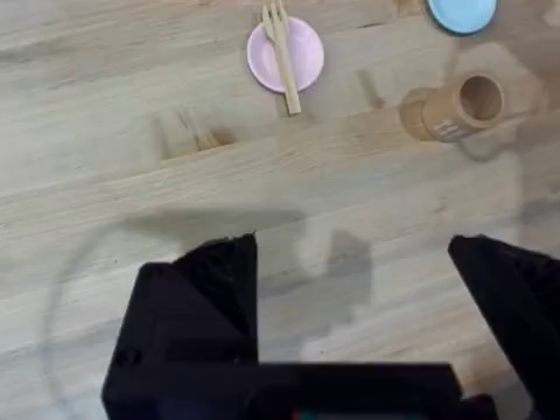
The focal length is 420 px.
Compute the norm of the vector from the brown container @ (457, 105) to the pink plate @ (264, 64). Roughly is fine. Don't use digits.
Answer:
One hundred ninety millimetres.
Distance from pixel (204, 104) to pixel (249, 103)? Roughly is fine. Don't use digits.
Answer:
Forty-five millimetres.
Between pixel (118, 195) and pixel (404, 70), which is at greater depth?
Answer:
Pixel (404, 70).
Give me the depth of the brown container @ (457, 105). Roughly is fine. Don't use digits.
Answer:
Four hundred ten millimetres.
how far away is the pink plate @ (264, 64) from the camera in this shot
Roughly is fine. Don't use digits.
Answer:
Four hundred thirty-one millimetres.
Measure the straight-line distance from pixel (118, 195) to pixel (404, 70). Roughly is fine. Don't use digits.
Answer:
Three hundred twenty-five millimetres.
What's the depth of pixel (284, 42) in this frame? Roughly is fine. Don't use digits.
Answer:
Four hundred thirty-four millimetres.
